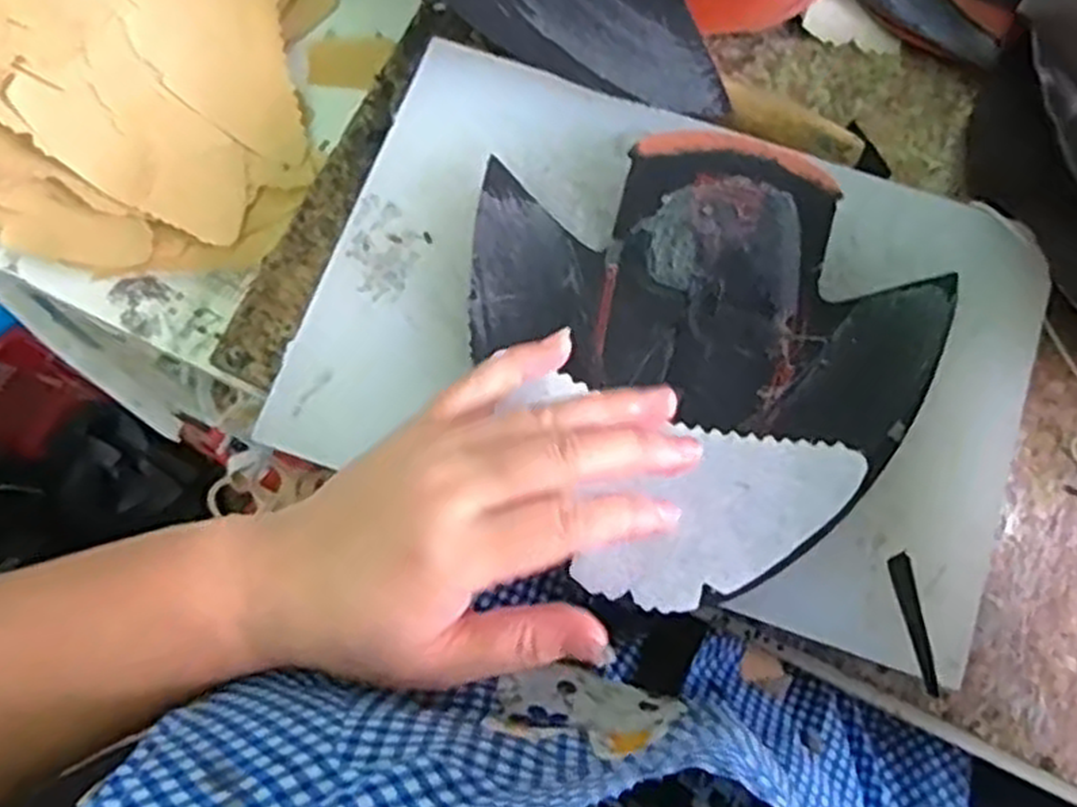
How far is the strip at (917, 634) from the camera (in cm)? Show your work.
Edge pixels: (897, 553), (932, 696)
Real size ≈ 5.7 cm
Size in the image = sqrt((932 - 897)^2 + (696 - 553)^2) = 147 px
Focal length ≈ 870 px
Distance = focal length * real size / size in the image = 870 * 5.7 / 147 = 33.7 cm
